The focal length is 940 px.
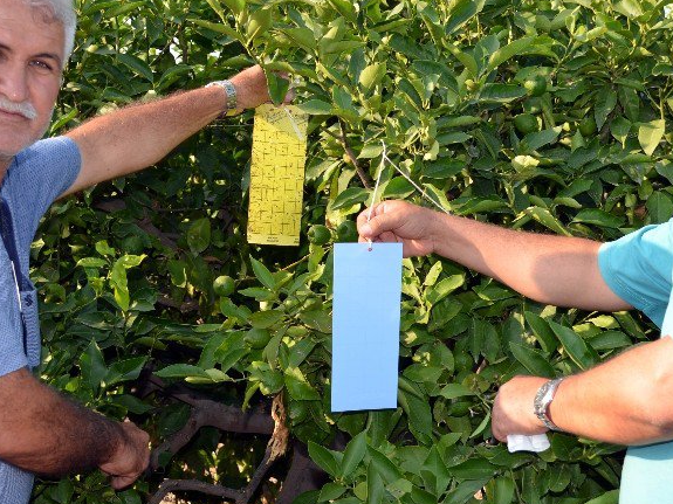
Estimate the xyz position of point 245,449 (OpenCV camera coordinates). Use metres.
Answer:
(-0.32, 0.69, 3.27)

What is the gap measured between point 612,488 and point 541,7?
119 centimetres

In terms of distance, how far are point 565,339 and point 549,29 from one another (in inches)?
32.6

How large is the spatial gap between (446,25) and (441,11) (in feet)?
0.24

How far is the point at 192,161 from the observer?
2703mm

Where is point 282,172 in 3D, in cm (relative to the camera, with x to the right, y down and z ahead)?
(-13, -19, 220)

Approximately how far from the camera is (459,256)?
1.96 meters

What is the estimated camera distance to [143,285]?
2337mm

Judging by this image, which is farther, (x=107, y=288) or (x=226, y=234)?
(x=226, y=234)

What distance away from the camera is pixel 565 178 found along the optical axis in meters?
2.12

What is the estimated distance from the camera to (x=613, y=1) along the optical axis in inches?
89.9

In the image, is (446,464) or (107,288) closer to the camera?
(446,464)

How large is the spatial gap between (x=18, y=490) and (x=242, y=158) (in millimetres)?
1156

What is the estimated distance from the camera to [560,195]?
2.01m

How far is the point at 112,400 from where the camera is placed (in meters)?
2.12

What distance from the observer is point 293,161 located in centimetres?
220

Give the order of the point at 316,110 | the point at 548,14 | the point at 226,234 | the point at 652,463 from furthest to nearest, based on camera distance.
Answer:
the point at 226,234, the point at 548,14, the point at 316,110, the point at 652,463

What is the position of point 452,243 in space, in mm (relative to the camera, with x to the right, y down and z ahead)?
(244, -17, 1967)

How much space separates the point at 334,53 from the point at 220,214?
3.15 feet

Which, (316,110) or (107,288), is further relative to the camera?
(107,288)

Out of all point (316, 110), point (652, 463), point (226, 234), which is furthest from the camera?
point (226, 234)

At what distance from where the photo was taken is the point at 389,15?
222 centimetres

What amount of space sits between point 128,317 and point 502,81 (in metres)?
1.06
